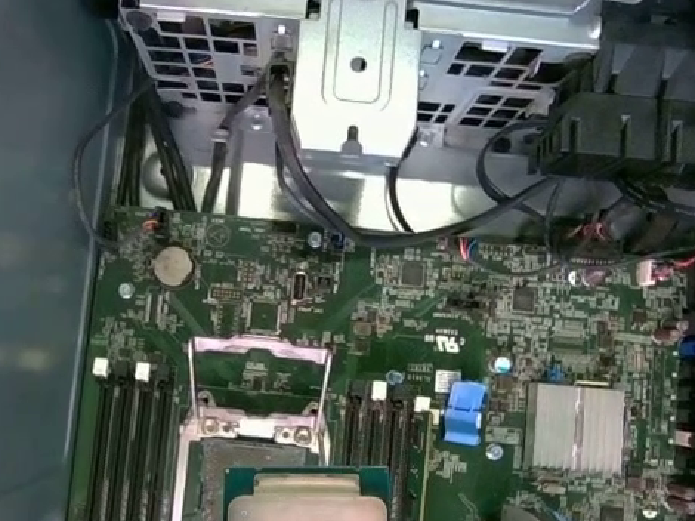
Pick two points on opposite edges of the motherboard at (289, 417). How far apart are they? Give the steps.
Physical size ≈ 30.1 cm
Edges: (79, 408), (673, 436)
Size in pixels = √((673 − 79)² + (436 − 408)²) = 595 px
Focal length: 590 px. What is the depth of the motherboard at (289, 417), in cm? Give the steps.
Depth = focal length × physical size / size in pixels = 590 × 30.1 / 595 = 29.8 cm
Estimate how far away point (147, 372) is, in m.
0.281
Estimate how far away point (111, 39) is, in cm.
29.8
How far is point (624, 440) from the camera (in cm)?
29.4
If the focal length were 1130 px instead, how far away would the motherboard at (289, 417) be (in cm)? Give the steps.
Depth = focal length × physical size / size in pixels = 1130 × 30.1 / 595 = 57.2 cm
